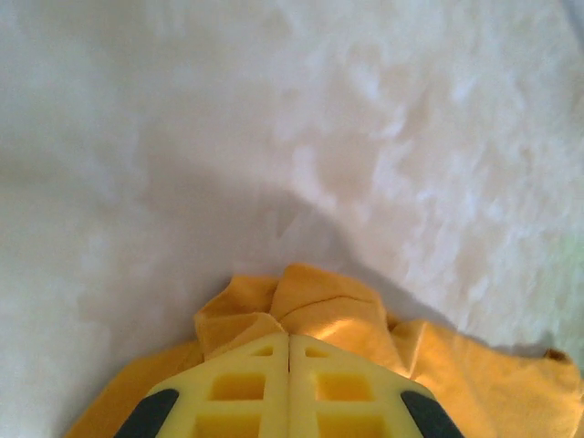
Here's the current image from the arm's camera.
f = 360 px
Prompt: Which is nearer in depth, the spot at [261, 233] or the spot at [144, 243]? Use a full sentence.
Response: Between the spot at [261, 233] and the spot at [144, 243], the one that comes first in depth is the spot at [144, 243].

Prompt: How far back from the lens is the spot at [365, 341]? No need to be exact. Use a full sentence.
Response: Along the camera's viewing axis, the spot at [365, 341] is 14 centimetres out.

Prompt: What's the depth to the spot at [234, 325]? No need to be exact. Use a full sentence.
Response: In camera coordinates, the spot at [234, 325] has a depth of 13 centimetres.

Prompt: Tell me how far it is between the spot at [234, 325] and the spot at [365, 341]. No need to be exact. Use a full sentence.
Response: A string stretched from the spot at [234, 325] to the spot at [365, 341] would measure 5 centimetres.

